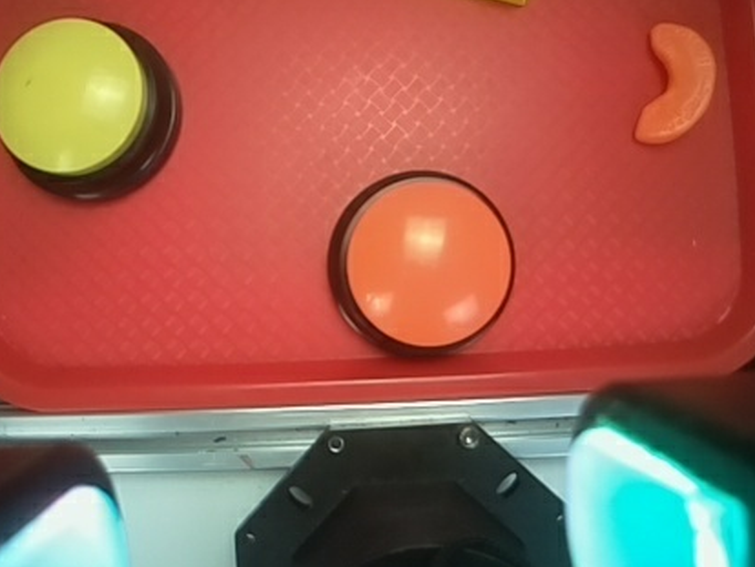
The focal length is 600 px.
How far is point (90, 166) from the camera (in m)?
0.255
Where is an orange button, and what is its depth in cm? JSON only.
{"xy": [424, 261], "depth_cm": 25.5}
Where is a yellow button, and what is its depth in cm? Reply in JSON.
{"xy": [73, 99], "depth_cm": 25.5}
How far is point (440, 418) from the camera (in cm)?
28.0
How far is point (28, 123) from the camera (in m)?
0.255
